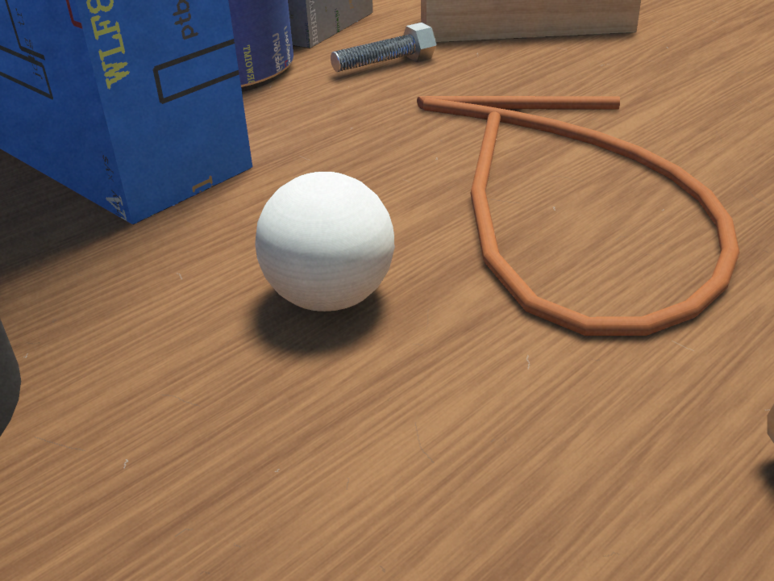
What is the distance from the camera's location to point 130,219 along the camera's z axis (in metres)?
0.28

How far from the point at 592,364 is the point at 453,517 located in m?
0.06

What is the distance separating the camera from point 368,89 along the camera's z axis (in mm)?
377

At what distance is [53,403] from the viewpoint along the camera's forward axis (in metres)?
0.21

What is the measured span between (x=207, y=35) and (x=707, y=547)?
0.22 m

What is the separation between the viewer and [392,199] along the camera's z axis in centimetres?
29.3

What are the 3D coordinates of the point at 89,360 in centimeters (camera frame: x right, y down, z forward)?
(-8.3, 1.9, 22.6)

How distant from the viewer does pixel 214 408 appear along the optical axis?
0.21 m

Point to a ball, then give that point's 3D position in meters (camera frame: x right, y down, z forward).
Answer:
(324, 241), at (-0.016, -0.013, 0.214)

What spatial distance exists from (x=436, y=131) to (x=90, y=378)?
0.18 m

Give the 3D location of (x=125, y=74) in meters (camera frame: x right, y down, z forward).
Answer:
(-0.084, -0.069, 0.260)

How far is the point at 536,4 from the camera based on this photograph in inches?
16.36

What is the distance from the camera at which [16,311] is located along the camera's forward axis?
24.6 cm

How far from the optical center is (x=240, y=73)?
0.37 meters

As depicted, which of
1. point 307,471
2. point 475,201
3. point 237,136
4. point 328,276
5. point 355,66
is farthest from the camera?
point 355,66

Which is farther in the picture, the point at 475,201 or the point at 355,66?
the point at 355,66

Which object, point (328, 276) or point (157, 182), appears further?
point (157, 182)

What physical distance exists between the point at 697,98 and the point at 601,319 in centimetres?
17.8
